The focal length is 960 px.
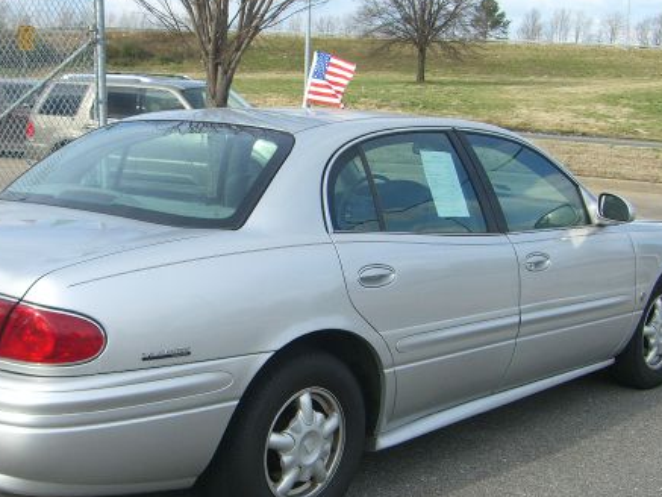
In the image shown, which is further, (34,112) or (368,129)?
(34,112)

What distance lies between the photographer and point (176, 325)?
2.99 m

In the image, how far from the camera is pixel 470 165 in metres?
4.47

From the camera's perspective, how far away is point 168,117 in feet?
14.7

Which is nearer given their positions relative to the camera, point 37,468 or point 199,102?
point 37,468

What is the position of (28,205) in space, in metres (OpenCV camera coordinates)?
(-1.22, -0.17, 3.83)

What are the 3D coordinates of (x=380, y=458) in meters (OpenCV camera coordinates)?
(0.23, 0.95, 4.35)

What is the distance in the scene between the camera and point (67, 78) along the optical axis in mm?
8202

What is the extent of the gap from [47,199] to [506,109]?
34230mm

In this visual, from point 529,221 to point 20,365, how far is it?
8.57ft

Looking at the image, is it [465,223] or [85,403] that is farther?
[465,223]

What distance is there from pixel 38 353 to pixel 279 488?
1.05 m

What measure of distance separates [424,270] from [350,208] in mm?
398

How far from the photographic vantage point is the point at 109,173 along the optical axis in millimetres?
4016

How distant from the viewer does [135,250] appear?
10.2ft

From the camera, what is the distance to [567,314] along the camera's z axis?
4657 millimetres

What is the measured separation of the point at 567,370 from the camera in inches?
193

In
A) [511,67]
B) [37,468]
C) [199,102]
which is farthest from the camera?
[511,67]

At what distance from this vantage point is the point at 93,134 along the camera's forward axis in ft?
14.8

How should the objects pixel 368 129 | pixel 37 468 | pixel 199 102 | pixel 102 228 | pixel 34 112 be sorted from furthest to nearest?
pixel 199 102
pixel 34 112
pixel 368 129
pixel 102 228
pixel 37 468

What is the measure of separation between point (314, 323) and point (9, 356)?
41.5 inches

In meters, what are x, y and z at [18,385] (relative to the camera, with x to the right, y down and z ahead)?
(-0.93, 0.41, 2.83)

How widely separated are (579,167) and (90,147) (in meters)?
14.0
